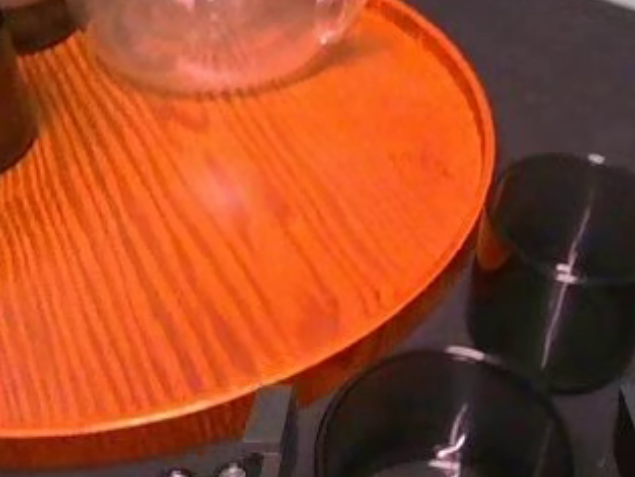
[request] Find the depth of the round wooden tray at (181, 260).
[reply] approximately 0.326 m
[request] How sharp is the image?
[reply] It looks somewhat soft and grainy, without much fine detail.
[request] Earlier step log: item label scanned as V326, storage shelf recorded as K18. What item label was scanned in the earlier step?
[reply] The label was V326.
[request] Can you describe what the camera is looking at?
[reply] A round, bright orange tray with a wood-grain pattern sits on a dark surface, with a clear glass vessel standing near its far edge. Two dark, see-through glasses stand beside the tray on the right, and part of another dark object shows at the left edge. Pieces of the gripper are visible along the bottom of the view.
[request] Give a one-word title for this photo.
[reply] Tableware
